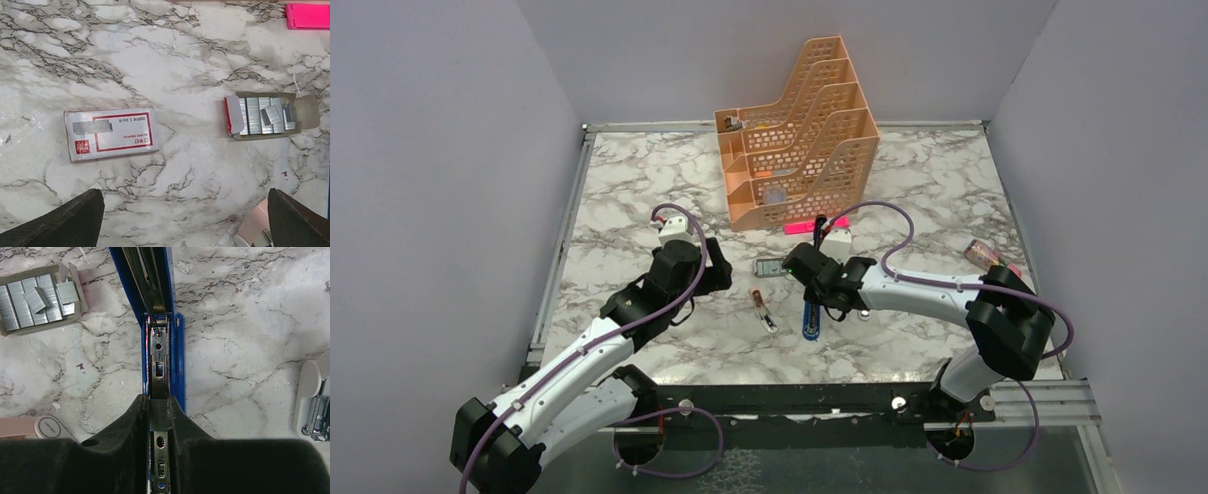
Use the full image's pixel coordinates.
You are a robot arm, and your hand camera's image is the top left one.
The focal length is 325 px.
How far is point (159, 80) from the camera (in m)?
0.280
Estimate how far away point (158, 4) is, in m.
0.284
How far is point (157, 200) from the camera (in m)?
0.272
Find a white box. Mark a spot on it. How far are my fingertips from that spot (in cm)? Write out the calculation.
Where the fingertips would meet: pixel (184, 196), depth ≈ 14.9 cm
White box: pixel (108, 133), depth ≈ 24.7 cm
Ahead = object depth - fingertip depth = 24.7 - 14.9 = 9.8 cm
Right of the fingertips ≈ -6.3 cm
Down from the fingertips ≈ -3.6 cm
Total distance = √(ahead² + right² + down²) = √(9.8² + (-6.3)² + (-3.6)²) = 12.2 cm
